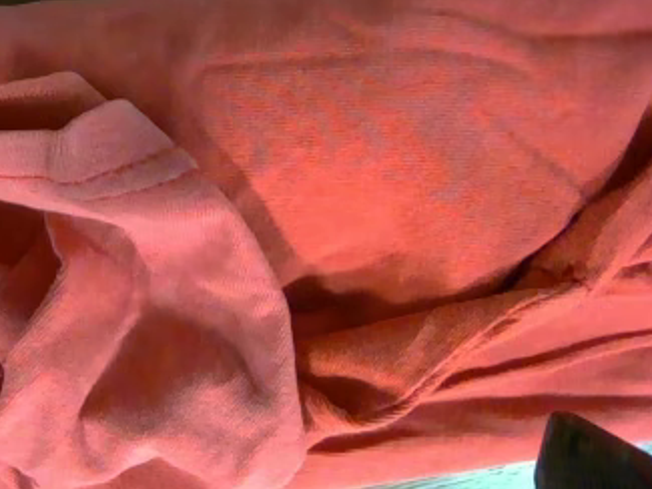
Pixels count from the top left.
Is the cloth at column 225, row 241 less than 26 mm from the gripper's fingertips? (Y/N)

N

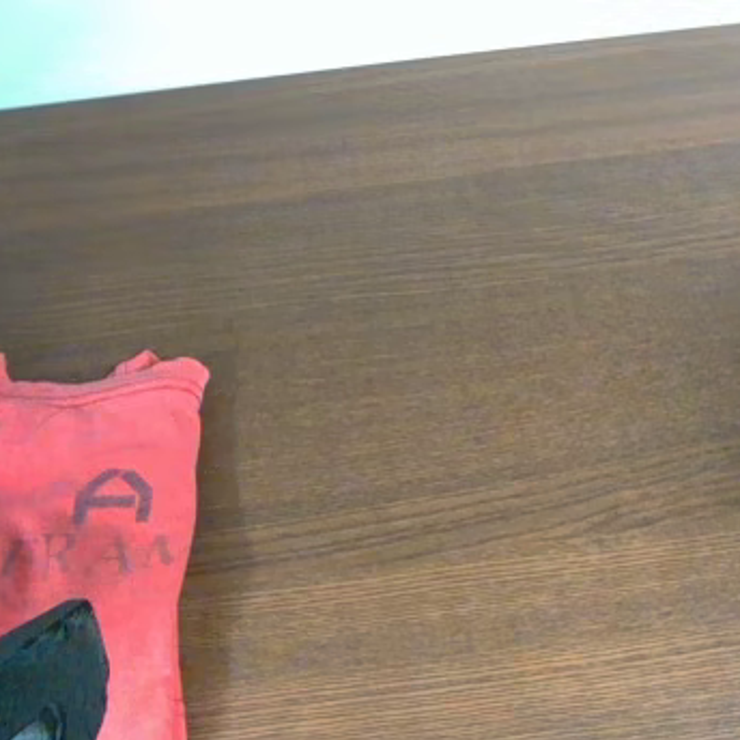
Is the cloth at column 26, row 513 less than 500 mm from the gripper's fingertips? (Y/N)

Y

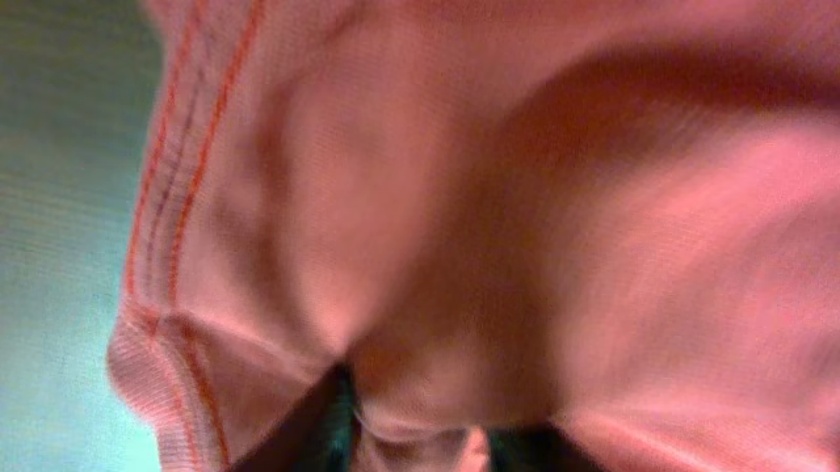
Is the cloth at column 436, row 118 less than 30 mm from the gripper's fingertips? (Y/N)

N

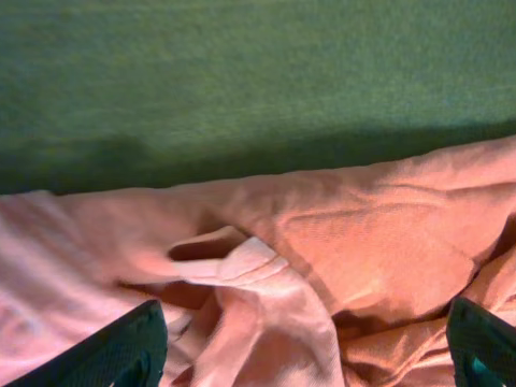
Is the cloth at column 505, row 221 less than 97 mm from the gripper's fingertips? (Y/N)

N

